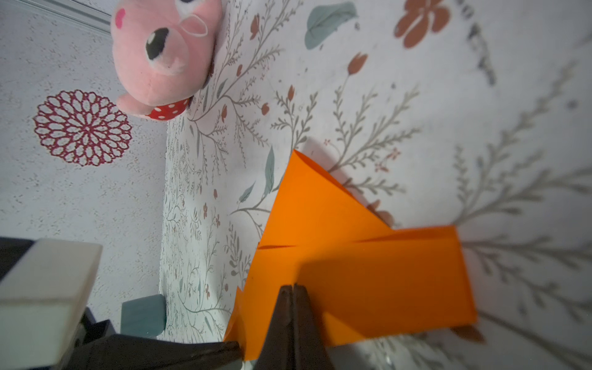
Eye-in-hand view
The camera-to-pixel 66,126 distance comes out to 19.1in.
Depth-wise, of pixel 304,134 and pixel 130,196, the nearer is pixel 304,134.
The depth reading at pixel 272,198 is 4.9in.
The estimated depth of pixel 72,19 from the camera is 18.6in.
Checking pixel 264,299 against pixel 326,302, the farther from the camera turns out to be pixel 264,299.
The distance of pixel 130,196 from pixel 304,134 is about 25.5in.
